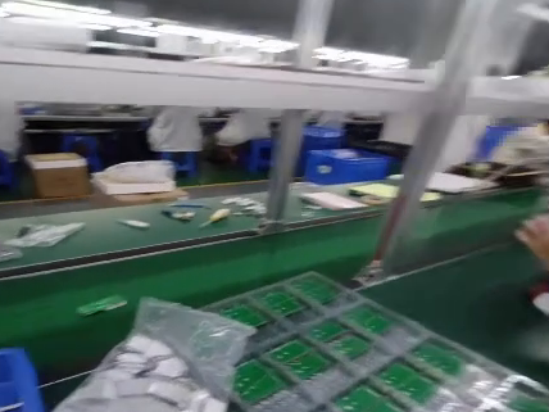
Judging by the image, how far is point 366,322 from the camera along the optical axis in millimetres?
693

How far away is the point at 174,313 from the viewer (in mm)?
575

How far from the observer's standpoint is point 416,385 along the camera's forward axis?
0.57m

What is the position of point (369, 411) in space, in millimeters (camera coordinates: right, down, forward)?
(120, 348, 493)

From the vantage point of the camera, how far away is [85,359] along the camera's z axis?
546mm

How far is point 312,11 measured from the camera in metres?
0.89

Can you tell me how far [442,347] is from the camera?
2.150 ft

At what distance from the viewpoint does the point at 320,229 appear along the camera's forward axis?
125.9 centimetres

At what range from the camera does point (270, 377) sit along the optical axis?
0.52m

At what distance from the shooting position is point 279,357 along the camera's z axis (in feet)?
1.86

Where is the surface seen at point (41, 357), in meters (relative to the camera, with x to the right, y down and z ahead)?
(-0.348, 0.299, 0.523)
